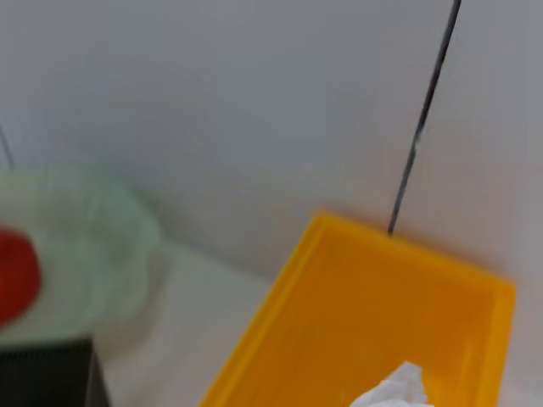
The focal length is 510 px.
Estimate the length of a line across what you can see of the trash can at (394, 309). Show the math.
Physical size ≈ 16.4 cm
Edge pixels: (260, 309), (513, 309)
Size in pixels = 513 − 260 = 253 px
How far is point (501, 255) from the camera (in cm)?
34.9
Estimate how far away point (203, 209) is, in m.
0.457
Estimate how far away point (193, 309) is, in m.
0.445
